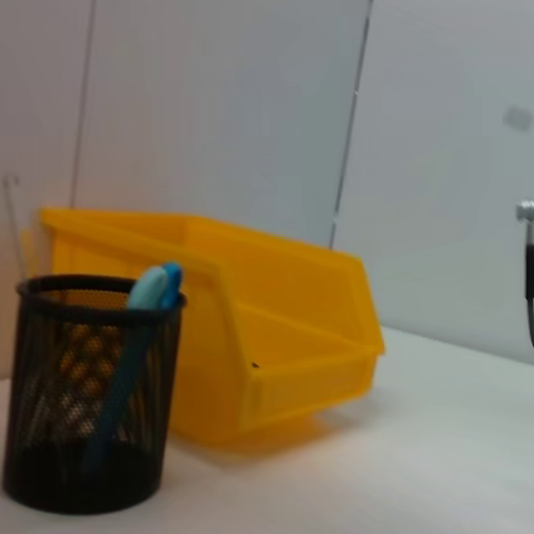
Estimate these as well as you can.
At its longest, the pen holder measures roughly 130 mm.
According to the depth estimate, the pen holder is 373 mm from the camera.
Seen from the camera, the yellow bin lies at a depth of 596 mm.
